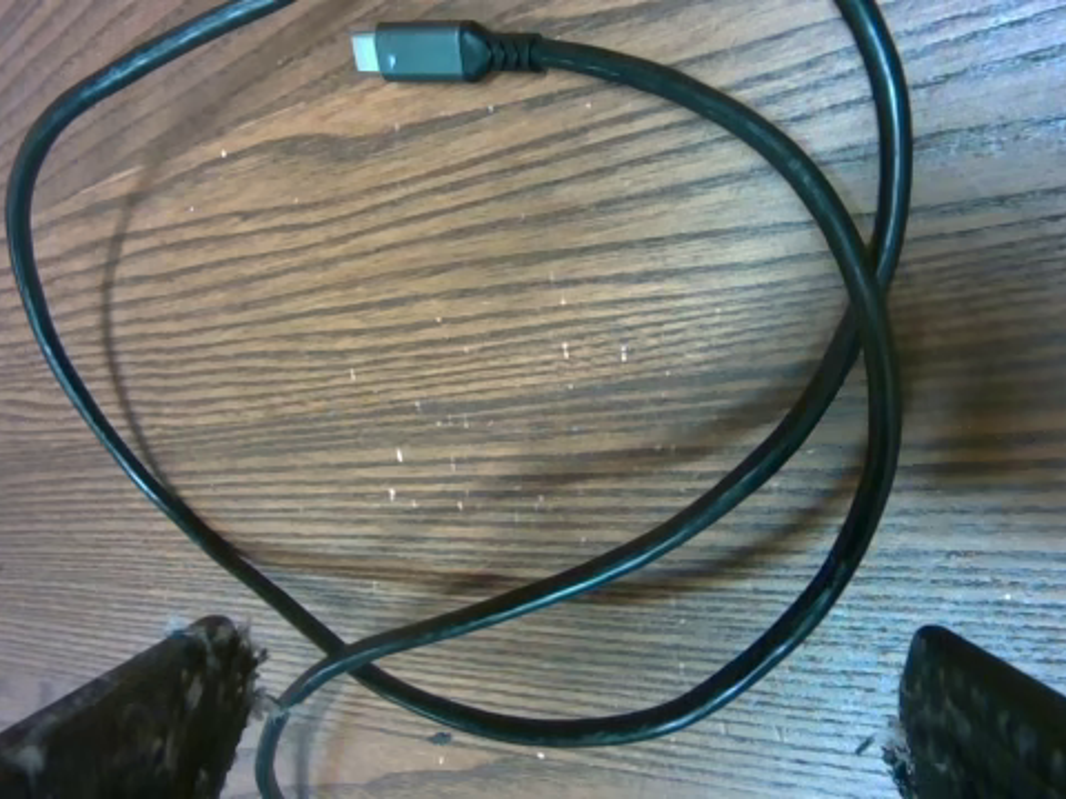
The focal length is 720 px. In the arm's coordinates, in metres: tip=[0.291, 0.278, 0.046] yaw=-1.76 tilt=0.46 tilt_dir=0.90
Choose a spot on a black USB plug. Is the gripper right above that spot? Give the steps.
Black USB plug: at (411, 52)
Going straight down, the gripper lands at: (683, 535)
Gap right in the image ≈ -0.059 m
Gap up in the image ≈ 0.090 m
Image right, in the arm's axes = (cos(yaw), sin(yaw)) = (cos(-1.76), sin(-1.76)) = (-0.188, -0.982)
Image up, in the arm's axes = (-sin(yaw), cos(yaw)) = (0.982, -0.188)
Move = gap right * image right + gap up * image up = -0.059 * (-0.188, -0.982) + 0.090 * (0.982, -0.188) = (0.099, 0.041) m
Target = tip + move = (0.291, 0.278) + (0.099, 0.041) = (0.390, 0.319) m
Length of the move = sqrt(0.099^2 + 0.041^2) = 0.107 m
Lined up (within 0.02 m)? 0.107 >= 0.02, so no
